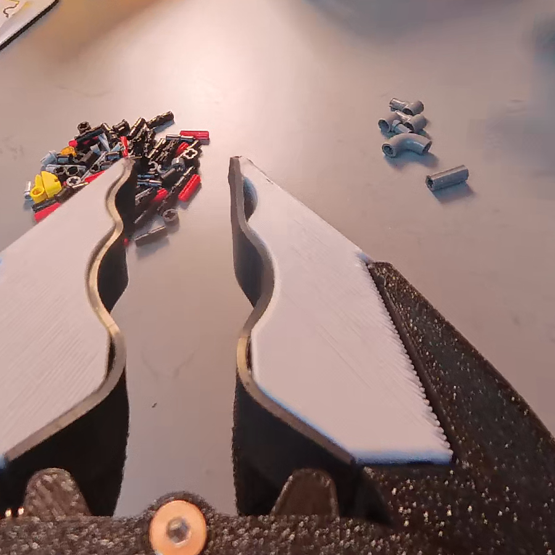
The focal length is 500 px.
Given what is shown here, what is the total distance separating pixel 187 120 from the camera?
0.874 feet

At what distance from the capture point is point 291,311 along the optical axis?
0.088 meters

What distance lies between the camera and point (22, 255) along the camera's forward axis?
0.296 feet

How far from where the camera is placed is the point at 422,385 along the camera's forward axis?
0.263 ft

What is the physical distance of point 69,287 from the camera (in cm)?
8.5

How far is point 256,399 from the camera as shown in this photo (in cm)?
7.4

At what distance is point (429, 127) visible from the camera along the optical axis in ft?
0.834
